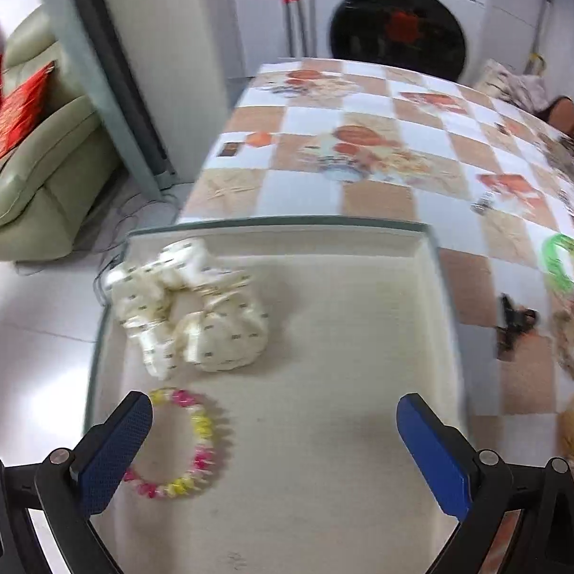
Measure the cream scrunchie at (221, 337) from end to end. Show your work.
Actual size: about 7.8 cm
Edges: (131, 337), (248, 286)
Size in the image = sqrt((248 - 131)^2 + (337 - 286)^2) = 128 px
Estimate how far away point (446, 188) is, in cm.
22.7
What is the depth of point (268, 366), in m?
0.173
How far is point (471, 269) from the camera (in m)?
0.193
